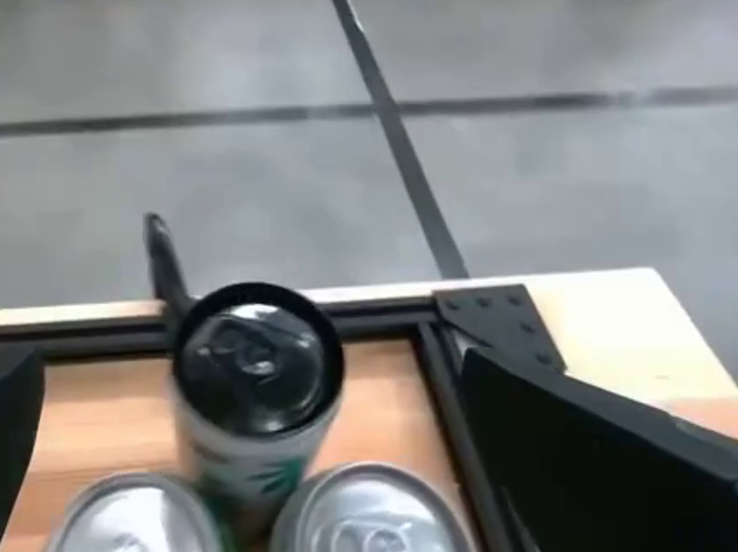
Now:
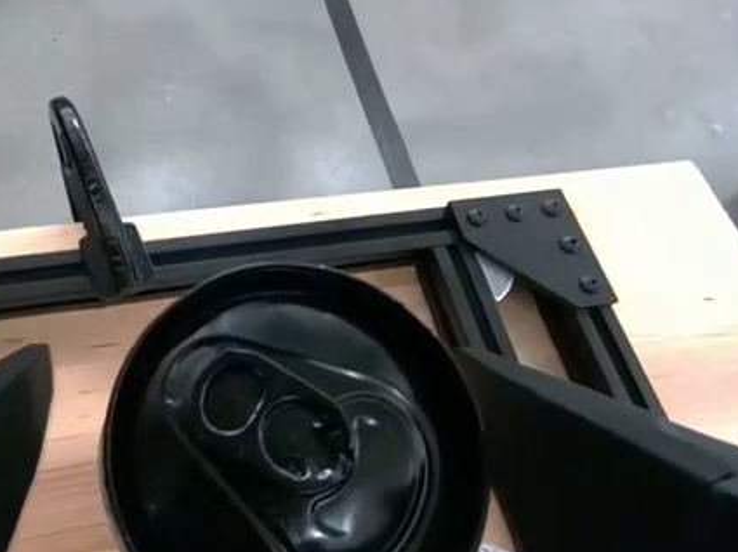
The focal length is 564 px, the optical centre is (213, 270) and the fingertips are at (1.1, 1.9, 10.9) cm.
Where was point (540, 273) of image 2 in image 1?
[503, 346]
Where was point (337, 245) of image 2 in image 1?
[348, 319]
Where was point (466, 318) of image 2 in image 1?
[443, 377]
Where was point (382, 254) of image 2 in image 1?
[380, 327]
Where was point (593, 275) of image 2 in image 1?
[547, 349]
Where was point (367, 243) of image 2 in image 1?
[369, 319]
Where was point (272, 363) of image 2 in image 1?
[249, 325]
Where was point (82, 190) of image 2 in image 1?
[163, 274]
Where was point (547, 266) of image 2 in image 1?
[509, 341]
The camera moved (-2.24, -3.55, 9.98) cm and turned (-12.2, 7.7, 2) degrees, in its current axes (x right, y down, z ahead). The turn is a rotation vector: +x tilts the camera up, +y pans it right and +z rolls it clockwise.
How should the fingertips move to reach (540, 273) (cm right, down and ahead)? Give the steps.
In image 1: (503, 346)
Lens distortion: small
Corrected for the turn = (503, 346) rotated by (12.2, -7.7, -2) degrees = (412, 216)
Shift in x = 412 - 540 = -128 px
Pixels from centre = 412 - 213 = 199 px
Depth = (focal length × move right - pixels from centre × move ahead) / shift = (564 × (-2.24) - 199 × 9.98) / (-128) = (-1263.36 - 1986.02) / (-128) = -3249.38 / (-128) = 25.4 cm
Right of the camera ≈ 14.9 cm
Down from the camera ≈ 0.1 cm
Offset = (right, down, depth) - fingertips = (14.9, 0.1, 25.4) - (1.1, 1.9, 10.9) = (13.8, -1.8, 14.5) cm
Between the fingers? no
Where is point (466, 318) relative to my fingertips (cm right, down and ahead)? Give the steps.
In image 1: (443, 377)
Lens distortion: small
Corrected for the turn = (443, 377) rotated by (12.2, -7.7, -2) degrees = (357, 247)
Shift in x = 357 - 466 = -109 px
Pixels from centre = 357 - 213 = 144 px
Depth = (focal length × move right - pixels from centre × move ahead) / shift = (564 × (-2.24) - 144 × 9.98) / (-109) = (-1263.36 - 1437.12) / (-109) = -2700.48 / (-109) = 24.8 cm
Right of the camera = (x - centre x) × depth / focal length = (466 - 213) × 24.8 / 564 = 11.1 cm
Down from the camera = (y - centre y) × depth / focal length = (318 - 270) × 24.8 / 564 = 2.1 cm
Offset = (right, down, depth) - fingertips = (11.1, 2.1, 24.8) - (1.1, 1.9, 10.9) = (10.0, 0.2, 13.9) cm
Between the fingers? no
